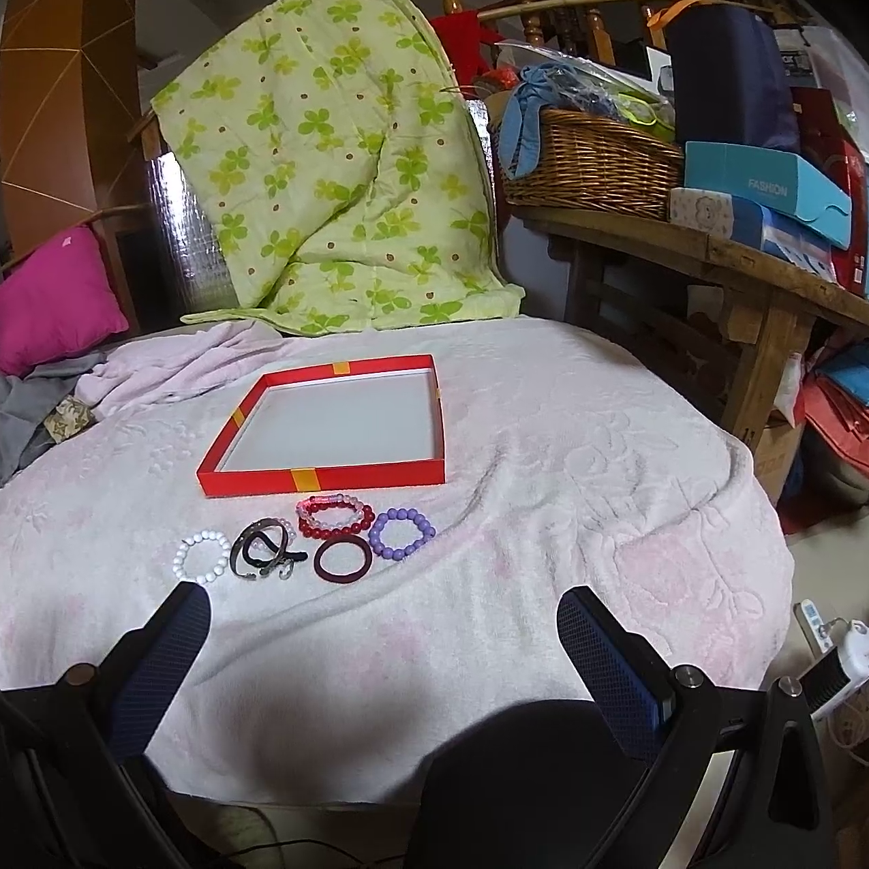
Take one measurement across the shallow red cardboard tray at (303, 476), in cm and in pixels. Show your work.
Actual size ≈ 28.0 cm
Edge pixels: (219, 433), (442, 418)
Size in the image = sqrt((442 - 219)^2 + (433 - 418)^2) = 224 px
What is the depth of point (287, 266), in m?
1.041
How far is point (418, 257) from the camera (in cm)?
95.1
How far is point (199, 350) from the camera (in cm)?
75.5
